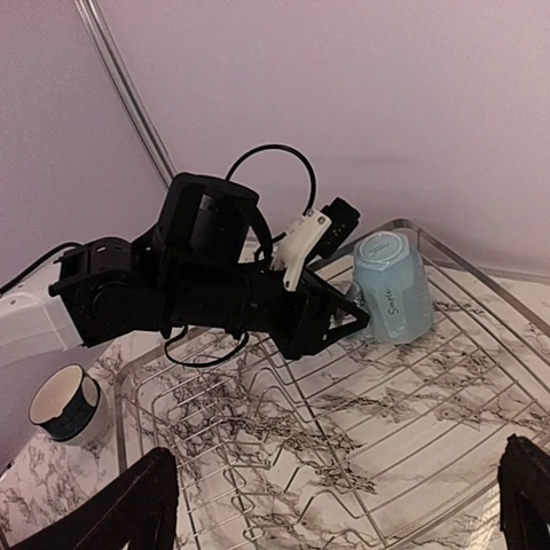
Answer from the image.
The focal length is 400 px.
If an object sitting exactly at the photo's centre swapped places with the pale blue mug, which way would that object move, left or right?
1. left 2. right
2
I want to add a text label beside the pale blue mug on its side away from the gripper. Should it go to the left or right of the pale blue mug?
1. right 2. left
1
